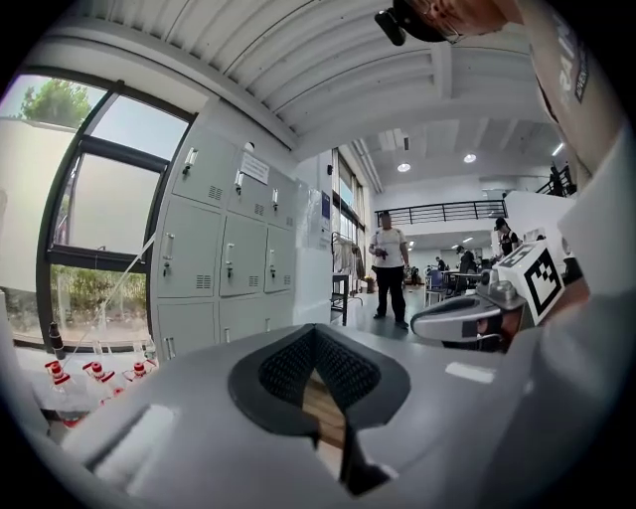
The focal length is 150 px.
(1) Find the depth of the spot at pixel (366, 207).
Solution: 597 cm
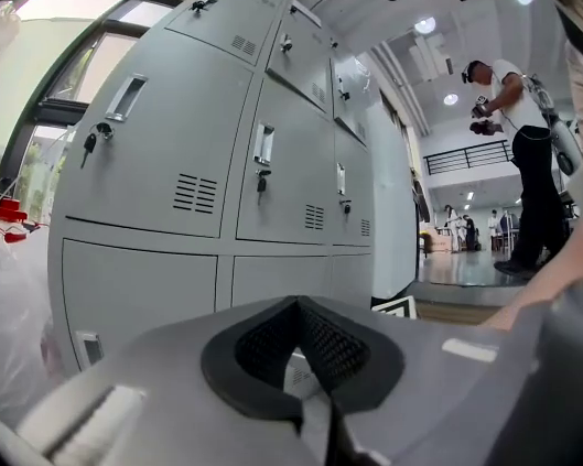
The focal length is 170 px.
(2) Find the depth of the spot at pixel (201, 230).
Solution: 27 cm
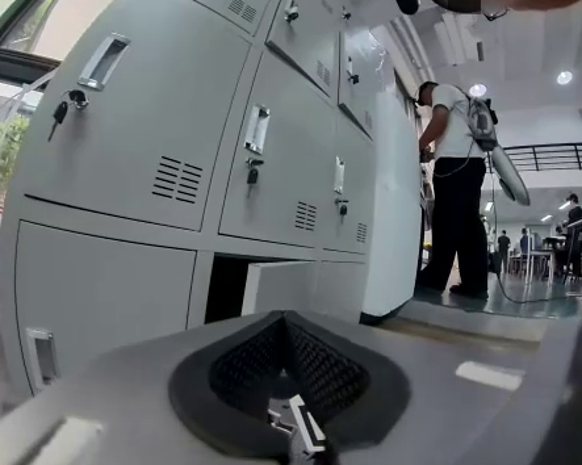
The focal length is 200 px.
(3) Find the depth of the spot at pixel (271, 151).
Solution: 38 cm
